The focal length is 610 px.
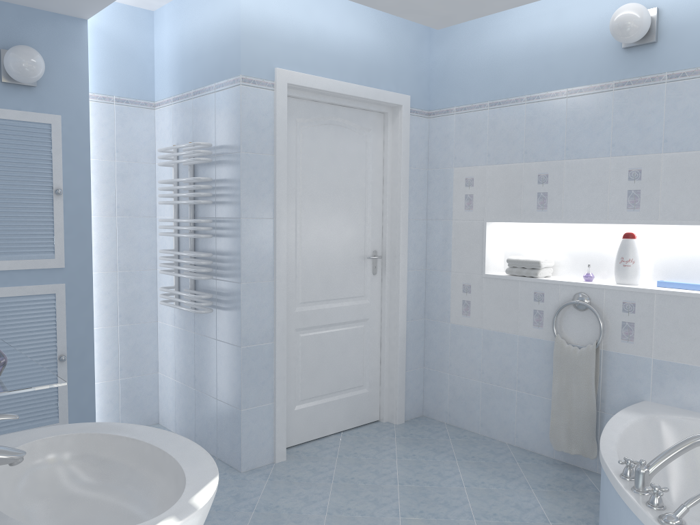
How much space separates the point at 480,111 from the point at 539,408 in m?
1.79

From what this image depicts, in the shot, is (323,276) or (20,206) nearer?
(20,206)

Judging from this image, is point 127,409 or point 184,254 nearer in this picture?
point 184,254

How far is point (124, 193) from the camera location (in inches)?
145

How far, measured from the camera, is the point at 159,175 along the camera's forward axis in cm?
377

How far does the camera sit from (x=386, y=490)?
3.00m

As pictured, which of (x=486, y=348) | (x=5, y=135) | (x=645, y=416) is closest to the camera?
(x=645, y=416)

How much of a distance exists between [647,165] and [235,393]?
2380 mm

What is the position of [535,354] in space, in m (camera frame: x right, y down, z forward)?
(1.06, 0.53, 3.47)

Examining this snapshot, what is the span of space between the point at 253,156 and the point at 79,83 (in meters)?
1.07

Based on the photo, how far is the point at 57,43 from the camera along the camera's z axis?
3198 millimetres

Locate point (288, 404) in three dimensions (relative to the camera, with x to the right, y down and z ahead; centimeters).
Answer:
(-36, 82, 350)

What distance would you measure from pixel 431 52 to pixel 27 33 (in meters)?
2.35

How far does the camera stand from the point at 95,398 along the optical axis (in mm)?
3446

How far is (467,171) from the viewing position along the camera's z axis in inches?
149

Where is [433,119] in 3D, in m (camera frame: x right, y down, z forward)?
(0.54, -0.93, 3.96)

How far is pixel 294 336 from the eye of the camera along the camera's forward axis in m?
3.50

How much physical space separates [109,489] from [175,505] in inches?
15.0

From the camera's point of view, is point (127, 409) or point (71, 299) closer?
point (71, 299)

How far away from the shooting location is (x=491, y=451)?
11.5ft

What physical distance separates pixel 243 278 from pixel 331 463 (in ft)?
3.71

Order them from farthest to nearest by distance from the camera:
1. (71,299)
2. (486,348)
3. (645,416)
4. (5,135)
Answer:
(486,348) → (71,299) → (5,135) → (645,416)

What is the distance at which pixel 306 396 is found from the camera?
3.59 m
